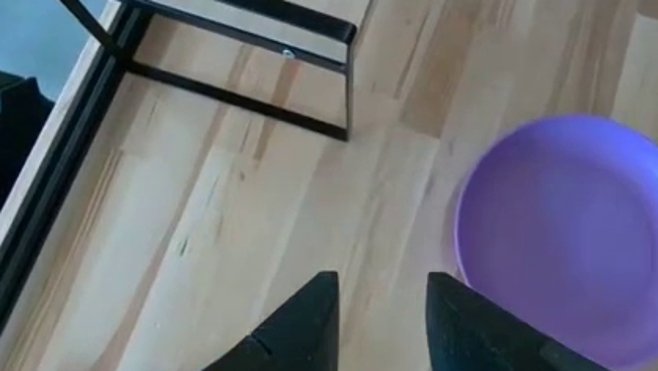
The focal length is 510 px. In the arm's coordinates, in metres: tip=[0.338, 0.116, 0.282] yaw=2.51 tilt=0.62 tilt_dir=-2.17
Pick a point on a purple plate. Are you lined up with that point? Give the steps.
Purple plate: at (584, 233)
Going straight down, the gripper lands at: (365, 335)
Error right in the image ≈ 0.178 m
Error up in the image ≈ 0.078 m
Image right, in the arm's axes = (cos(yaw), sin(yaw)) = (cos(2.51), sin(2.51)) = (-0.807, 0.590)
Image up, in the arm's axes = (-sin(yaw), cos(yaw)) = (-0.590, -0.807)
Move = error right · image right + error up · image up = 0.178 · (-0.807, 0.590) + 0.078 · (-0.590, -0.807) = (-0.190, 0.042) m
New position = tip + move = (0.338, 0.116) + (-0.190, 0.042) = (0.148, 0.158) m
Length of the move = √((-0.190)² + 0.042²) = 0.195 m
Lined up (within 0.02 m)? 0.195 ≥ 0.02, so no
